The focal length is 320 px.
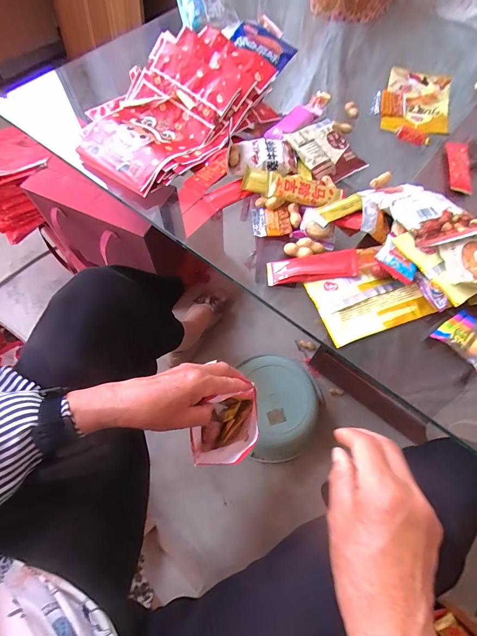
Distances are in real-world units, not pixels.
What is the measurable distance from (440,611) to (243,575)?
335 mm

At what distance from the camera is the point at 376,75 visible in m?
0.799

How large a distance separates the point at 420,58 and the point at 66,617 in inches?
43.68

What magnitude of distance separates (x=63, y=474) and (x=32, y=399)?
0.085 m

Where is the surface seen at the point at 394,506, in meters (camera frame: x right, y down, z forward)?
(0.101, 0.123, 0.211)

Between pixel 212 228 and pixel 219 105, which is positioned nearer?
pixel 219 105

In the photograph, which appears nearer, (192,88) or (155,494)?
(192,88)

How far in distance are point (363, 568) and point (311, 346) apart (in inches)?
25.27

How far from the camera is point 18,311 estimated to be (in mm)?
918

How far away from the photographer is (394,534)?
0.205 meters

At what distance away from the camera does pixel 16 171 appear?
719 millimetres

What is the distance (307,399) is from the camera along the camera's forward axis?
68.8 cm

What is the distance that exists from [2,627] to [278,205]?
45.0 cm

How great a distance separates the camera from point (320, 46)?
33.43 inches

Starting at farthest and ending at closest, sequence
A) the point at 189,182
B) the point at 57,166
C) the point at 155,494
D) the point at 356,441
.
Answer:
the point at 155,494 → the point at 57,166 → the point at 189,182 → the point at 356,441

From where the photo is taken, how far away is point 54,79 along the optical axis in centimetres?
129.3

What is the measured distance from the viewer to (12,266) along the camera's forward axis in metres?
1.009

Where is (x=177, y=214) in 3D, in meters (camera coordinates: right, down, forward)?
(-0.100, -0.168, 0.529)

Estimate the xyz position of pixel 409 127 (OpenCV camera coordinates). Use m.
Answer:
(0.261, -0.291, 0.496)

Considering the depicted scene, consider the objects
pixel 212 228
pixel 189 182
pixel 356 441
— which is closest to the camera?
pixel 356 441

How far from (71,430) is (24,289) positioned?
830 millimetres

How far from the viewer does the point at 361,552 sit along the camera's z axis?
8.30 inches
